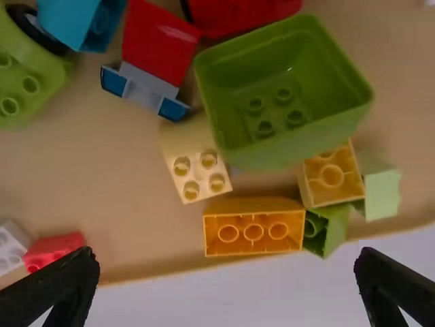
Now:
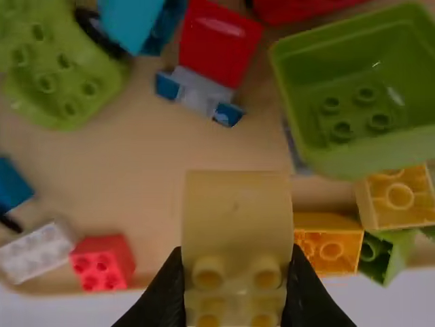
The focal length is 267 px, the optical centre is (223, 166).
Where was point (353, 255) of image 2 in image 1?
[298, 232]
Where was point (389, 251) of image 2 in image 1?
[326, 226]
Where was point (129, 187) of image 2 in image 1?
[82, 183]
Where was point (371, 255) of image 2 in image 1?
[313, 232]
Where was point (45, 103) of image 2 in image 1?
out of view
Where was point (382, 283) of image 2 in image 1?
[322, 256]
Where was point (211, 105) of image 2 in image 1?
[157, 101]
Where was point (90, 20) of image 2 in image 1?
[27, 16]
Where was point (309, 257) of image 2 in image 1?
[260, 237]
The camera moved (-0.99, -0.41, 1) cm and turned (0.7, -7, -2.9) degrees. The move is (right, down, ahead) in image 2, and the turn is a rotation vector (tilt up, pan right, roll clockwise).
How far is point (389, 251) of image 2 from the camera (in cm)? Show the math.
Match in image 1: (326, 226)
Lens distortion: small
Corrected for the turn = (326, 226) rotated by (-0.7, 7, 2.9) degrees = (362, 239)
Parallax in x = 362 - 389 = -27 px
Pixels from centre = 362 - 223 = 139 px
Depth = (focal length * move right - pixels from centre * move ahead) / parallax = (267 * (-0.99) - 139 * 1) / (-27) = (-264.33 - 139) / (-27) = -403.33 / (-27) = 14.9 cm
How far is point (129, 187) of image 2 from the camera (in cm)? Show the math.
Match in image 1: (82, 183)
Lens distortion: small
Corrected for the turn = (82, 183) rotated by (-0.7, 7, 2.9) degrees = (121, 179)
Parallax in x = 121 - 129 = -8 px, too small to triangulate
Depth ≈ 17.7 cm
